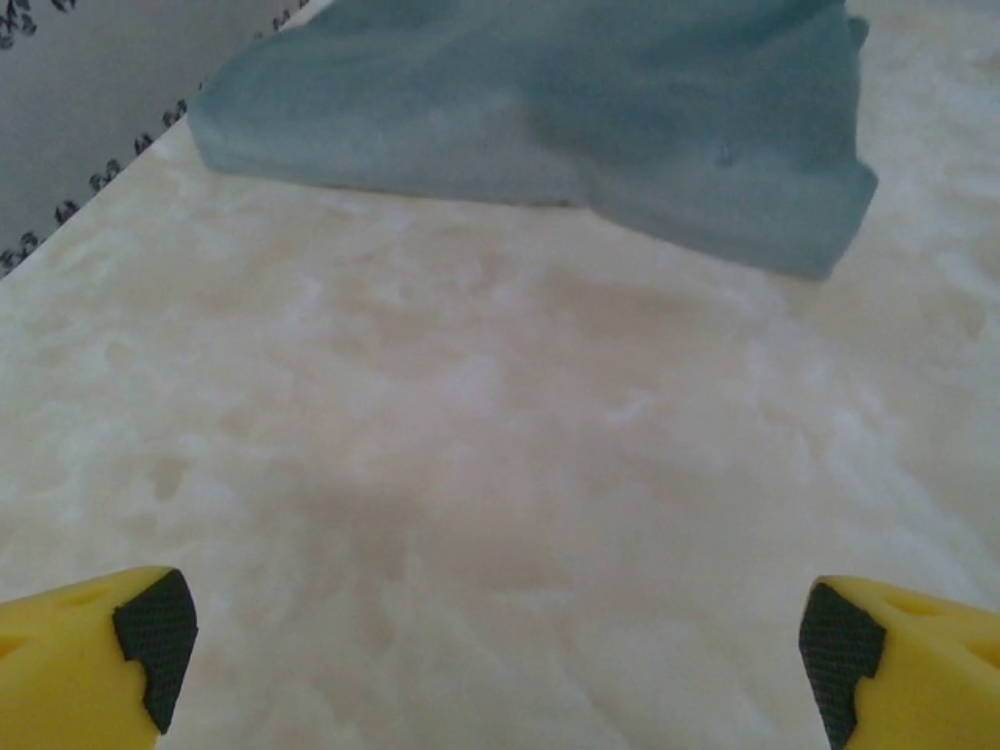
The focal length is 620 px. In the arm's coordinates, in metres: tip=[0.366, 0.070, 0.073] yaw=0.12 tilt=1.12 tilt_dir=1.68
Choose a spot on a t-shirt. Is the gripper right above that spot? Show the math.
T-shirt: at (594, 110)
Going straight down, the gripper lands at: (487, 689)
Gap right in the picture ≈ 0.034 m
Gap up in the picture ≈ 0.171 m
Picture right, in the arm's axes = (cos(yaw), sin(yaw)) = (cos(0.12), sin(0.12)) = (0.993, 0.120)
Picture up, in the arm's axes = (-sin(yaw), cos(yaw)) = (-0.120, 0.993)
Move = gap right × picture right + gap up × picture up = 0.034 × (0.993, 0.120) + 0.171 × (-0.120, 0.993) = (0.013, 0.174) m
Target = tip + move = (0.366, 0.070) + (0.013, 0.174) = (0.379, 0.244) m
Length of the move = √(0.013² + 0.174²) = 0.174 m
Lined up (within 0.02 m)? 0.174 ≥ 0.02, so no
